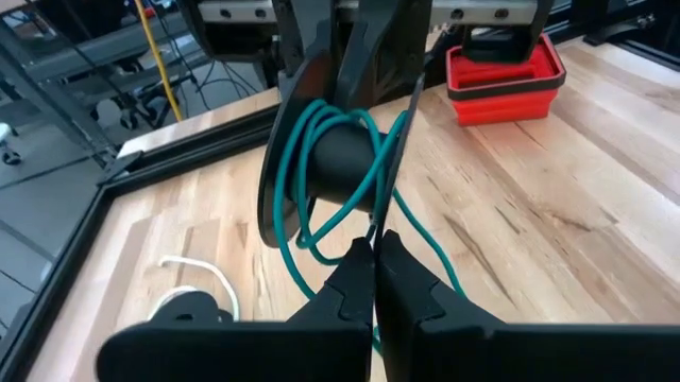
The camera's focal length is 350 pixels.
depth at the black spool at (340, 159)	11.7 centimeters.
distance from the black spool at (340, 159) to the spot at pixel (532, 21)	12.6 centimeters.
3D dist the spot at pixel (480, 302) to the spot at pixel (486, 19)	19.0 centimeters.
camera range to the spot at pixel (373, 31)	14.0 centimeters.
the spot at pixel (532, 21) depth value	16.5 centimeters.
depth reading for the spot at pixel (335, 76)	13.5 centimeters.
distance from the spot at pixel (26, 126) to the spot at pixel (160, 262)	400.8 centimeters.
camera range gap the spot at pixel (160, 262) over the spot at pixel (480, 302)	12.4 centimeters.
